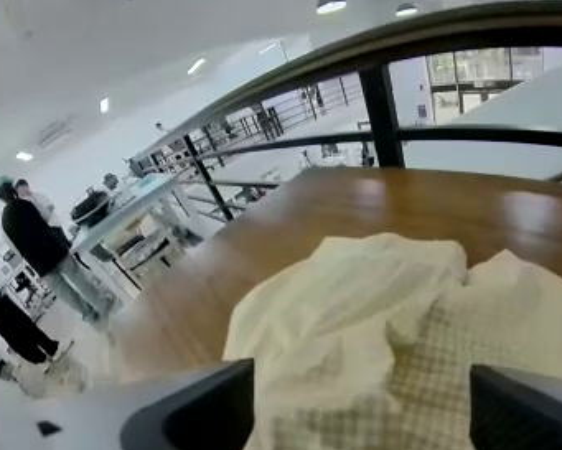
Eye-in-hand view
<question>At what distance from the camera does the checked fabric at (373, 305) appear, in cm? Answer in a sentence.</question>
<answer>The range from the camera to the checked fabric at (373, 305) is 18.3 centimetres.</answer>
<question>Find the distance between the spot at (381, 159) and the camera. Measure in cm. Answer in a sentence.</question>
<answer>From the lens, the spot at (381, 159) is about 58.3 centimetres away.</answer>
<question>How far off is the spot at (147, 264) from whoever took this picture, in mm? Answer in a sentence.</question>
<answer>Along the camera's viewing axis, the spot at (147, 264) is 1612 millimetres out.</answer>
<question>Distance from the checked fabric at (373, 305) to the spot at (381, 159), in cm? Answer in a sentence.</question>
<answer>The 3D distance between the spot at (381, 159) and the checked fabric at (373, 305) comes to 49.6 centimetres.</answer>
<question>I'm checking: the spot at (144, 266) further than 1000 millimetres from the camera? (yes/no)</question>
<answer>yes</answer>
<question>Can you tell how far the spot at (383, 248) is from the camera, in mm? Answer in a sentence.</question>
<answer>Along the camera's viewing axis, the spot at (383, 248) is 233 millimetres out.</answer>
